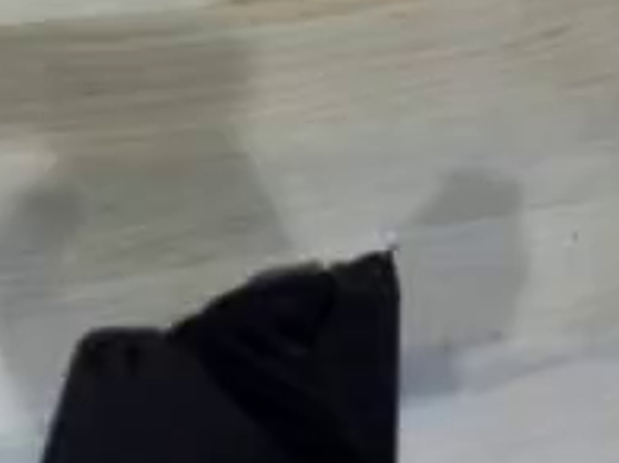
Measure how far the surface at (557, 61) and the surface at (474, 372) are from each other. Answer in inches. -> 5.0 inches
the depth at the surface at (557, 61)? Answer in inches. -> 17.7 inches
Does the surface at (33, 391) fall at a range of less than 9 inches from the camera? -> no
Give me the range from the camera to the surface at (474, 372). Answer in inches. -> 17.7 inches
distance camera the surface at (296, 255)
Answer in inches. -> 16.8 inches
The surface at (182, 36) is how far from the camera? Answer in inches. -> 16.3 inches
I want to know how far the surface at (604, 328) is from the camera. Answer in inches. -> 18.2 inches
Measure the surface at (296, 255) to the surface at (33, 391), straight line. Answer in inches. -> 4.1 inches
